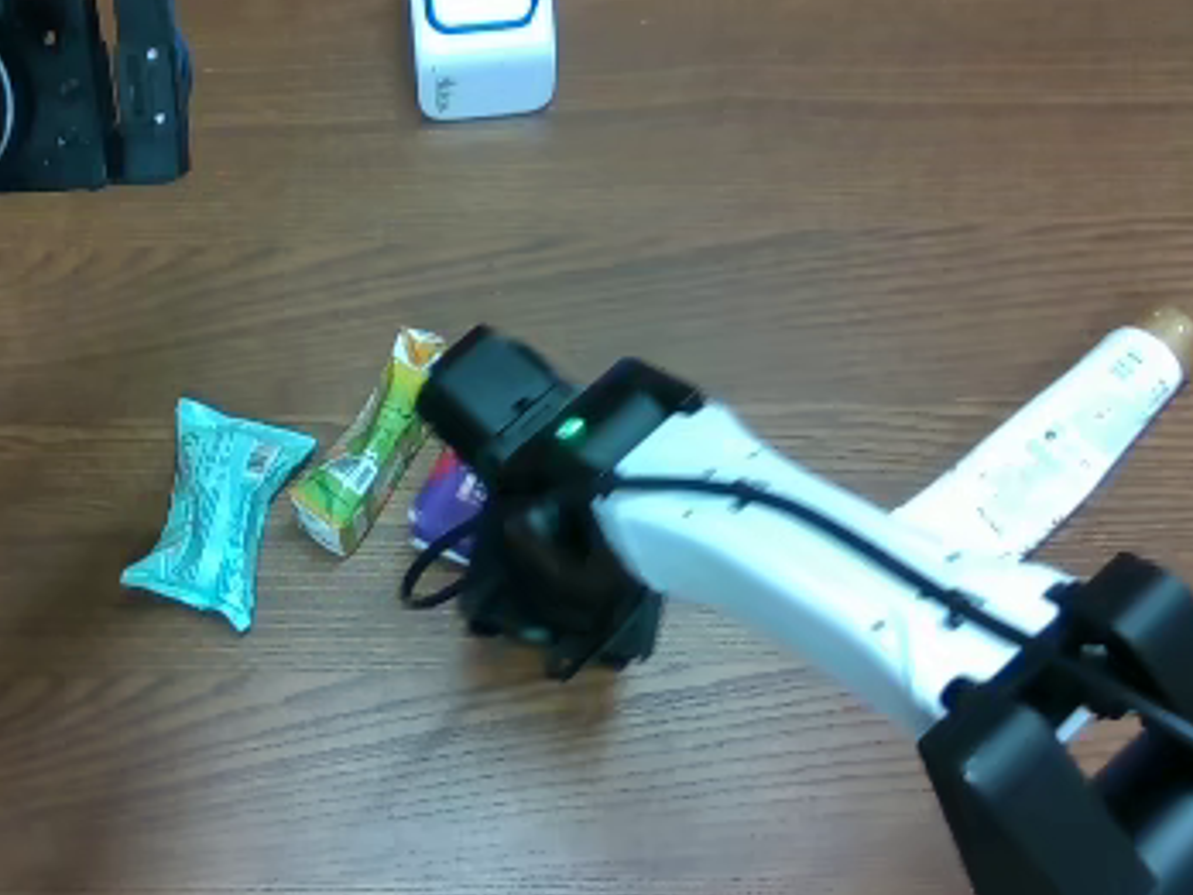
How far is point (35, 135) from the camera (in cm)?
51.8
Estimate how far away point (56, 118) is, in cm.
51.5
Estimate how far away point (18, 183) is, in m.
0.523
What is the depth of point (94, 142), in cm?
51.6
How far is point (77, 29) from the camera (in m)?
0.506
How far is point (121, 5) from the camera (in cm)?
52.8
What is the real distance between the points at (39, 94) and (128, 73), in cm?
3.2
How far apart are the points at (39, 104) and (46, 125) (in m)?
0.007
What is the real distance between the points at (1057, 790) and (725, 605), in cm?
15.2
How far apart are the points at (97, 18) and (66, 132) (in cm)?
3.8
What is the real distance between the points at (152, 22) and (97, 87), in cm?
3.5
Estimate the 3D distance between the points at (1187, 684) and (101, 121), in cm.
37.5
